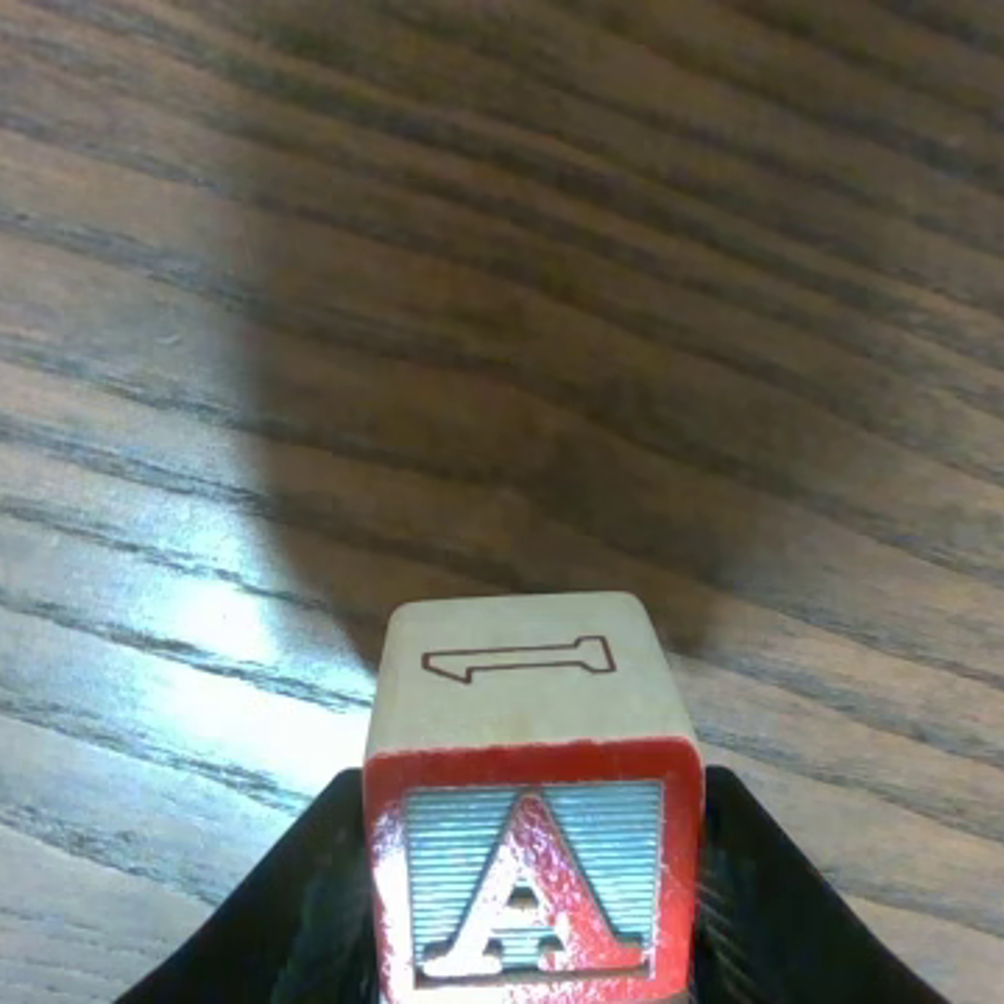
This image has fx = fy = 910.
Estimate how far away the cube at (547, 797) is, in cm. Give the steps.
True span ≈ 2.8 cm
Edge pixels: (366, 800), (701, 796)
Span in pixels = √((701 - 366)² + (800 - 796)²) = 335 px
Distance from the camera = focal length × true span / span in pixels = 910 × 2.8 / 335 = 7.6 cm
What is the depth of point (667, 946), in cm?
7.9
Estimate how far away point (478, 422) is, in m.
0.10
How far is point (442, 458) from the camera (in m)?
0.10
